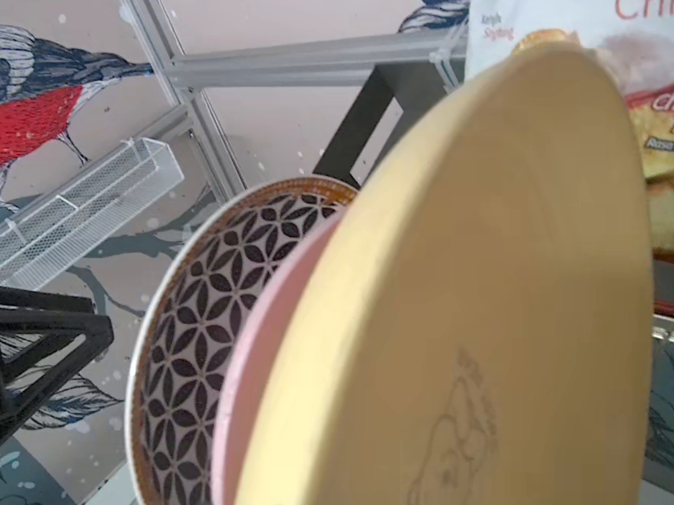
Operator: From the camera, how far is the spot at pixel [107, 147] (inches)?
Robot: 28.4
Operator: Depth check: is the spot at pixel [279, 64] in front of the spot at pixel [88, 282] from the camera's point of view? (yes/no)
Robot: yes
Operator: the spot at pixel [191, 443] vs the spot at pixel [247, 151], which is further away
Robot: spot at pixel [247, 151]
Operator: Depth to the spot at pixel [109, 192], please. Use inches.
Robot: 26.2
Operator: What's the camera's distance to the spot at pixel [130, 132] (inches)?
Robot: 29.2
